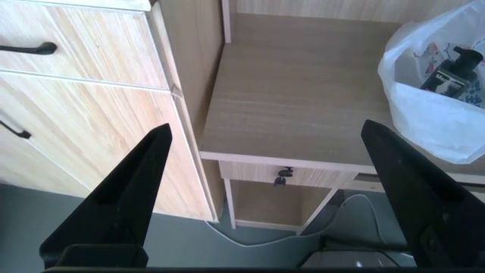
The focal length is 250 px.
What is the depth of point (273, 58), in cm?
61.9
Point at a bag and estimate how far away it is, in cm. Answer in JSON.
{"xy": [438, 120], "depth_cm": 41.8}
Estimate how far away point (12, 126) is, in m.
0.597
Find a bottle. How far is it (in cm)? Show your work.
Position in the image: (452, 78)
Opposite edges: (441, 63), (468, 86)
Span in the image = √((468 - 441)² + (86 - 63)²) = 35 px
Real span ≈ 6.1 cm
Distance from the camera = focal length × real span / span in the image = 250 × 6.1 / 35 = 43.6 cm
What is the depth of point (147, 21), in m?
0.303
